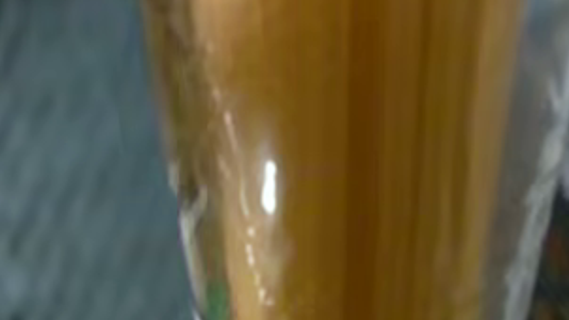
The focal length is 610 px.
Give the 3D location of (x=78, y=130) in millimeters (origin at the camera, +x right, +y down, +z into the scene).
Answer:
(-87, -12, 273)

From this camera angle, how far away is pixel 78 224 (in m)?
0.27

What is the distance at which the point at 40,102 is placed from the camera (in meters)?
0.27

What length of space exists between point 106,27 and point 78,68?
2.2cm

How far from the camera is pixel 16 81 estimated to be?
0.27 m

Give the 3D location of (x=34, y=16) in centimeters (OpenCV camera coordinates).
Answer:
(-10.4, -6.0, 27.3)

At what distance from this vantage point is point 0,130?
0.883 ft

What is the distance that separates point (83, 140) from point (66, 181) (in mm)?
19

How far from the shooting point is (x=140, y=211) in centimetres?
27.4

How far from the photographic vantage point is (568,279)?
0.22m

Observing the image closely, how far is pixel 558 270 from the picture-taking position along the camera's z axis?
0.22 metres

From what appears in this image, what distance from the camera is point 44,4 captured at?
0.27 meters

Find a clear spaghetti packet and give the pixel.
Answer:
(358, 136)
